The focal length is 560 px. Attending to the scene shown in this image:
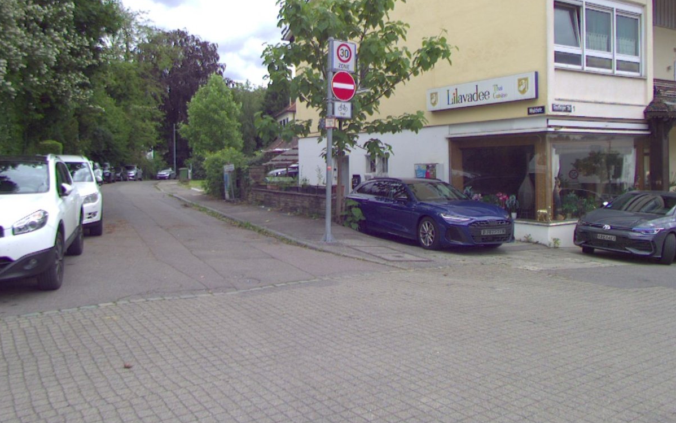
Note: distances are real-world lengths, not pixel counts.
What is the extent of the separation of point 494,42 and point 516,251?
17.4 ft

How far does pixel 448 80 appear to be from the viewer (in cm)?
1558

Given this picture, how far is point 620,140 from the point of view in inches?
599

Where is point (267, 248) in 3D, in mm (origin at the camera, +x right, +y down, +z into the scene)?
(-1305, 658, 10343)

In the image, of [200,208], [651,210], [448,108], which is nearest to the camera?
[651,210]

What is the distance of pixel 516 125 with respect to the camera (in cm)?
1404

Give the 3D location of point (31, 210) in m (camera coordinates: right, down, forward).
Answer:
(-3.41, 0.00, 5.99)

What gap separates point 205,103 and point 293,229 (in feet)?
110

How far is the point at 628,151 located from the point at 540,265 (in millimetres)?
7365

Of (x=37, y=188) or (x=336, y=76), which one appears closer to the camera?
(x=37, y=188)

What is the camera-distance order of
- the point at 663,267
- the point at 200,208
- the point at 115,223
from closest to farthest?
the point at 663,267, the point at 115,223, the point at 200,208

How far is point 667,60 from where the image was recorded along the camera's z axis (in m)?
18.8

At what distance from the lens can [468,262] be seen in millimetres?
9940

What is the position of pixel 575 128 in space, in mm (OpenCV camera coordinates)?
(5629, -1922, 13773)

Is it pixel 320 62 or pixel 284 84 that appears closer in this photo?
pixel 320 62

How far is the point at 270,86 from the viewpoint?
1404cm

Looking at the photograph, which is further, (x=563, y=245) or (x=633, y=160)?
(x=633, y=160)

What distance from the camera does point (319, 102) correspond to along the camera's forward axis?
11951 millimetres

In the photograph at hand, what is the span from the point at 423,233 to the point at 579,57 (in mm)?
5851

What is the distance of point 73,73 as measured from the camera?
43.6ft

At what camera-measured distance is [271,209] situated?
16799 mm

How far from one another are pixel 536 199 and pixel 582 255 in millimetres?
2258

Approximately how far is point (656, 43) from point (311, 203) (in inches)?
482
